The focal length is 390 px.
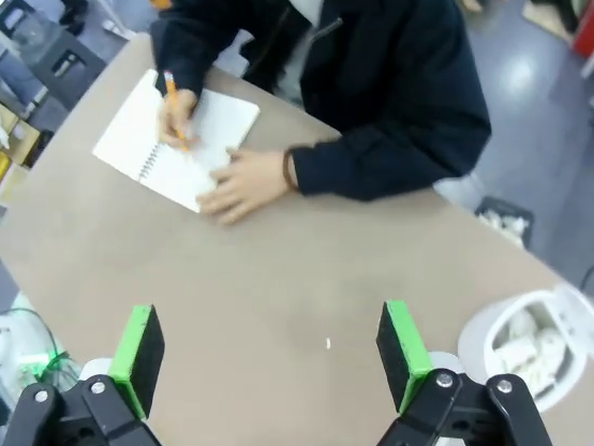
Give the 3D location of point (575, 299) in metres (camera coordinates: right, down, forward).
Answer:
(0.276, 0.077, 0.313)

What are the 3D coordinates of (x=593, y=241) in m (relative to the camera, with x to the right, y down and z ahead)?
(1.240, 0.080, 1.299)

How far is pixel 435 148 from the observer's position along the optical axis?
0.504 meters

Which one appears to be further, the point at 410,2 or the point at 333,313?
the point at 333,313

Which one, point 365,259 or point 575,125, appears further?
point 575,125

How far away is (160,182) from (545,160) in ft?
5.016

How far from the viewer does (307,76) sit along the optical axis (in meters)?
0.648

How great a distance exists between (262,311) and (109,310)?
0.903 feet

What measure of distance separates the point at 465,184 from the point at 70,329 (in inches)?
54.48

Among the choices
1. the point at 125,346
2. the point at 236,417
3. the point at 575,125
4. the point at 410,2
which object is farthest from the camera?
the point at 575,125

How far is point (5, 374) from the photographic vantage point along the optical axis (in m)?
0.645

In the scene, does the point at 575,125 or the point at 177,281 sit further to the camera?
the point at 575,125

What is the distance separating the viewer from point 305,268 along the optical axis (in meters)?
0.575

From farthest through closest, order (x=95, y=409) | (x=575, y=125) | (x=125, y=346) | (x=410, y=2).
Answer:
(x=575, y=125) > (x=410, y=2) > (x=125, y=346) > (x=95, y=409)

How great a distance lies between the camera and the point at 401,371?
10.5 centimetres

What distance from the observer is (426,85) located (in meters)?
0.485

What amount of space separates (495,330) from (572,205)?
1.365 m

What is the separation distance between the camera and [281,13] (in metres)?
0.620

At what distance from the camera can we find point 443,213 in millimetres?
562

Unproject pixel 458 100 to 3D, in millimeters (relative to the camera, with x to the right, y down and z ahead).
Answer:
(218, -166, 479)

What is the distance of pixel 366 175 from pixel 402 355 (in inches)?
17.61

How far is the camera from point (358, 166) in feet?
1.754

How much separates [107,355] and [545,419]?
71.8 centimetres
